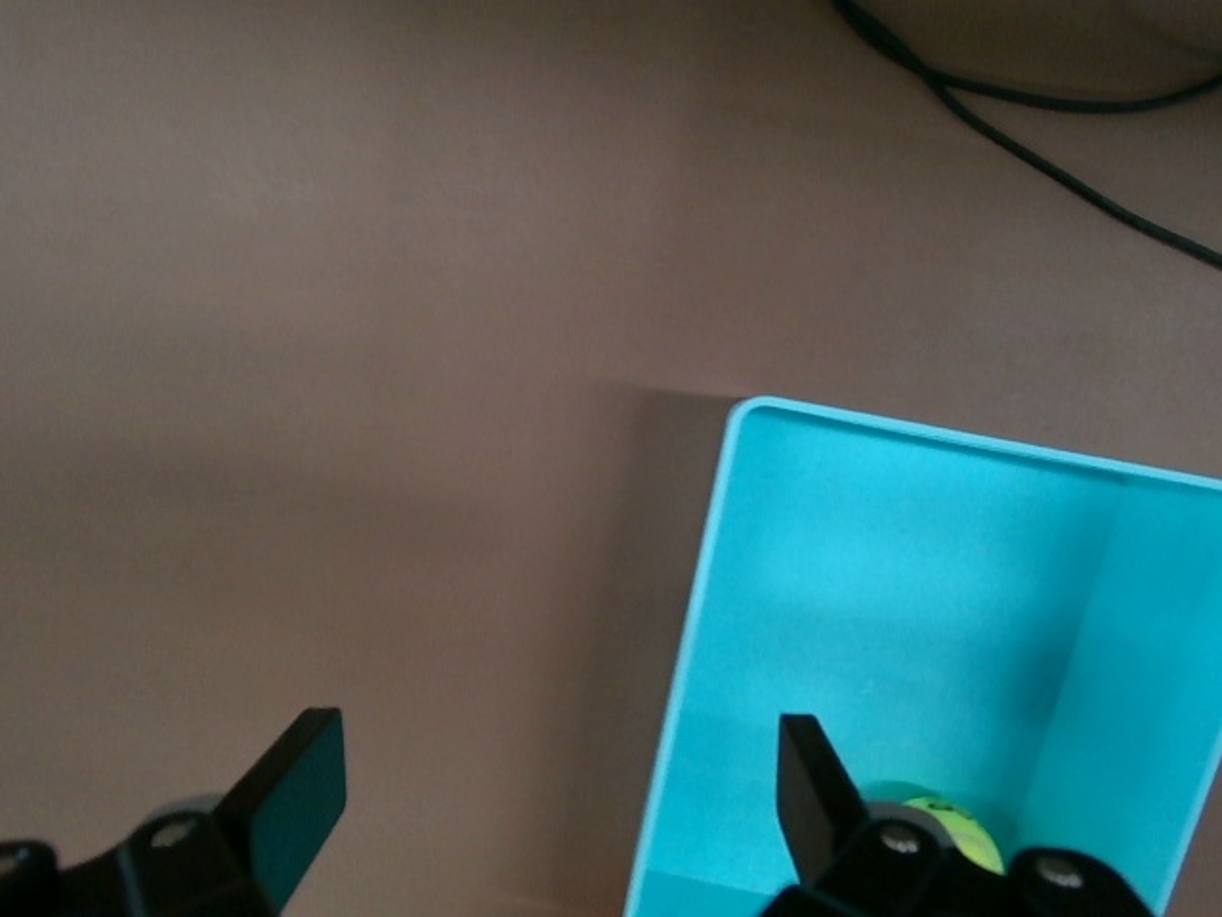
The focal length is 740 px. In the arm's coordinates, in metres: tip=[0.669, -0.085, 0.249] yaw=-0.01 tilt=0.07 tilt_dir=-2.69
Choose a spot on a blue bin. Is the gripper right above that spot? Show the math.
Blue bin: at (990, 612)
Spot straight below the gripper: (620, 505)
Gap right in the image ≈ 0.203 m
Gap up in the image ≈ -0.062 m
Image right, in the arm's axes = (cos(yaw), sin(yaw)) = (cos(-0.01), sin(-0.01)) = (1.000, -0.010)
Image up, in the arm's axes = (-sin(yaw), cos(yaw)) = (0.010, 1.000)
Move = gap right * image right + gap up * image up = 0.203 * (1.000, -0.010) + (-0.062) * (0.010, 1.000) = (0.202, -0.064) m
Target = tip + move = (0.669, -0.085) + (0.202, -0.064) = (0.871, -0.149) m
Distance to move = sqrt(0.202^2 + (-0.064)^2) = 0.212 m
Lined up (within 0.02 m)? 0.212 >= 0.02, so no
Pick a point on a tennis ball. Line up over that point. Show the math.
Tennis ball: at (969, 830)
Spot straight below the gripper: (620, 505)
Gap right in the image ≈ 0.190 m
Gap up in the image ≈ -0.180 m
Image right, in the arm's axes = (cos(yaw), sin(yaw)) = (cos(-0.01), sin(-0.01)) = (1.000, -0.010)
Image up, in the arm's axes = (-sin(yaw), cos(yaw)) = (0.010, 1.000)
Move = gap right * image right + gap up * image up = 0.190 * (1.000, -0.010) + (-0.180) * (0.010, 1.000) = (0.188, -0.182) m
Target = tip + move = (0.669, -0.085) + (0.188, -0.182) = (0.857, -0.267) m
Distance to move = sqrt(0.188^2 + (-0.182)^2) = 0.262 m
Lined up to begin with (within 0.02 m)? 0.262 >= 0.02, so no
